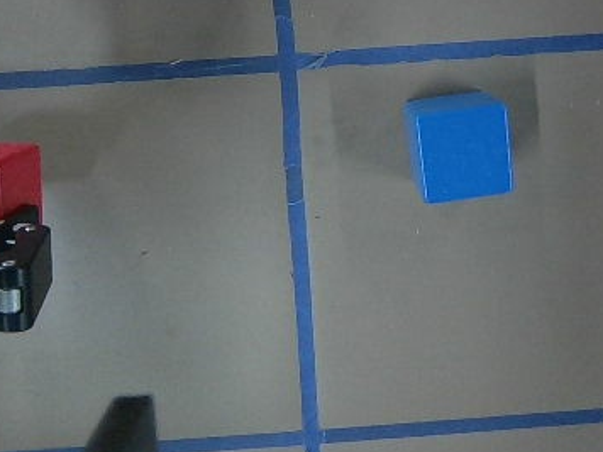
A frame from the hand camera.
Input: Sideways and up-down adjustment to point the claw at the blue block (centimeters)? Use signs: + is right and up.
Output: (5.5, 1.7)
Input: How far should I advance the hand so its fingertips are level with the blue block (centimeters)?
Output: 25.8
